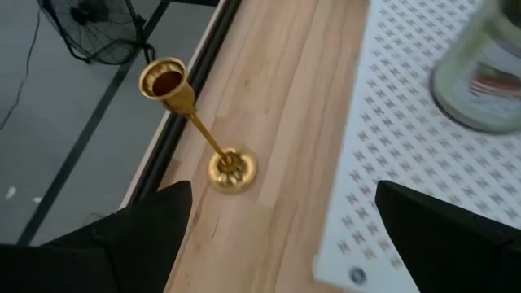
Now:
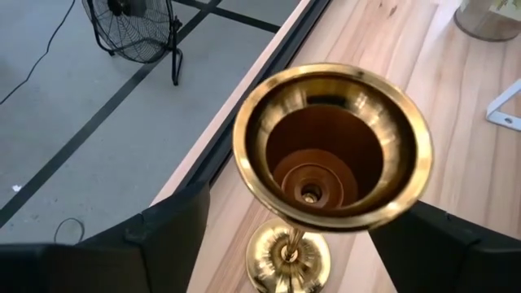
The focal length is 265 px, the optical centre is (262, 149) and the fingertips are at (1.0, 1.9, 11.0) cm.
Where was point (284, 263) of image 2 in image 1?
[226, 166]
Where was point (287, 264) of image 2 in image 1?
[228, 166]
